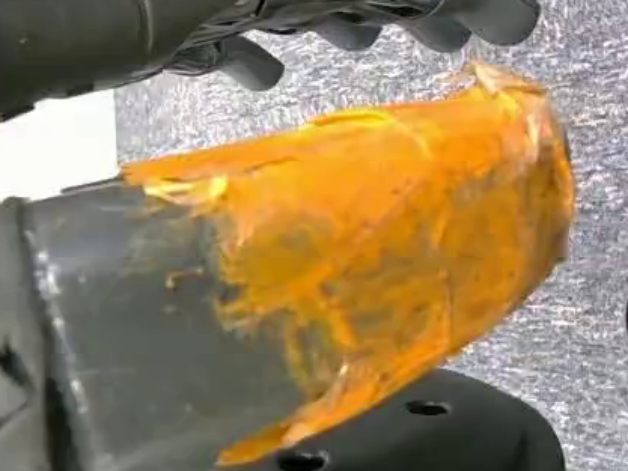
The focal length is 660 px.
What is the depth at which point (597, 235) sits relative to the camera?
56.6 cm

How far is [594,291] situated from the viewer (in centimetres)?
57.3

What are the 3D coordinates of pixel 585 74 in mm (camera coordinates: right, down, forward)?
(241, -143, 563)

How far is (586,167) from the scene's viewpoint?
568mm

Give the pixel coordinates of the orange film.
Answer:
(375, 238)

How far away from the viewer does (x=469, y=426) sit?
0.12 meters

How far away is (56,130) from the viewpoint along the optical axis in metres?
1.21

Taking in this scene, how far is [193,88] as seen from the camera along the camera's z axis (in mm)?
1058

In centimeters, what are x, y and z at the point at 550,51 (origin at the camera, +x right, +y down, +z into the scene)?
(21.9, -17.0, 58.6)

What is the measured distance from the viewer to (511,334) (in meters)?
0.65

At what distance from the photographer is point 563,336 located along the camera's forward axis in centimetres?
60.1
